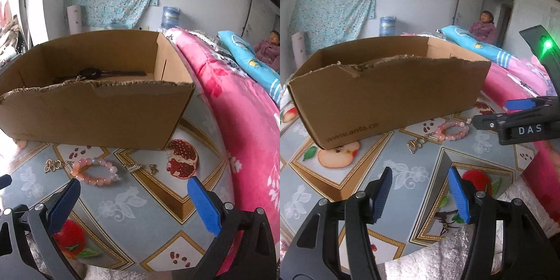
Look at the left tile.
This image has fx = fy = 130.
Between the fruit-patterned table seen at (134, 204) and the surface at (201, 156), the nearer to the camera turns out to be the fruit-patterned table seen at (134, 204).
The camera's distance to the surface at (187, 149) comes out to 19.2 cm.
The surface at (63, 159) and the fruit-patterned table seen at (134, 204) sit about 11.8 cm from each other.
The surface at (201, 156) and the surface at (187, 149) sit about 2.4 cm from each other.
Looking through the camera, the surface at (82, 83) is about 9.0 cm away.
